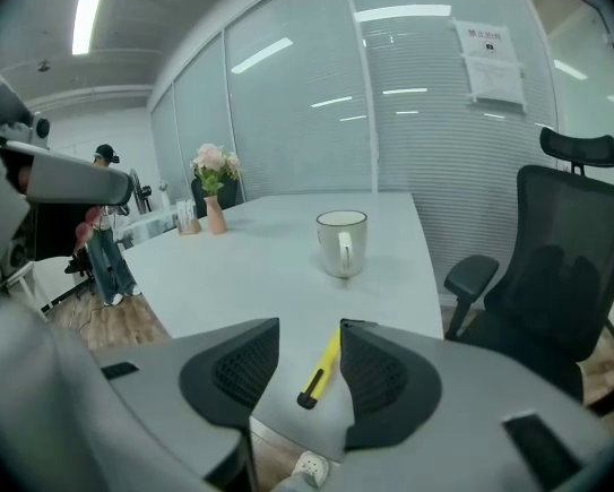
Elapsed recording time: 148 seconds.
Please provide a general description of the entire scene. The view shows an indoor office space with a white table beside a wall of glass panels. Several items rest on the table, including a mug and a vase of flowers, while a gripper extends into the foreground. An office chair stands on the right, and a person wearing a dark cap is visible in the background on the left.
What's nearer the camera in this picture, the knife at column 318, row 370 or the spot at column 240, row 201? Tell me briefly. The knife at column 318, row 370.
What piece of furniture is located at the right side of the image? A black office chair
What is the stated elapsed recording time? 148 seconds
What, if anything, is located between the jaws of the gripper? A yellow and black utility knife
